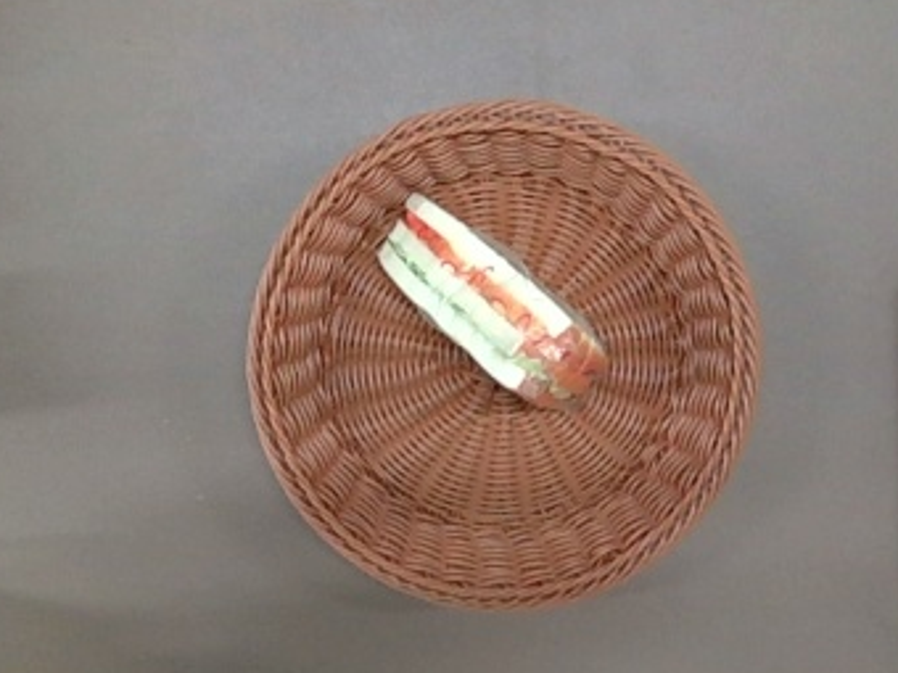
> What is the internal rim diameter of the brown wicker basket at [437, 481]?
27.4cm
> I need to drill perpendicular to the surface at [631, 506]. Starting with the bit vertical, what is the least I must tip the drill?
48 degrees
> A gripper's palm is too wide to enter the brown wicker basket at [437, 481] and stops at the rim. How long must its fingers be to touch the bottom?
4.9cm
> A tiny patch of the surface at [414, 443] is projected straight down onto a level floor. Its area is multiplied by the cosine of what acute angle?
4 degrees
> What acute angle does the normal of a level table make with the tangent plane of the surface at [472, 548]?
41 degrees
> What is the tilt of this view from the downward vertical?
4 degrees
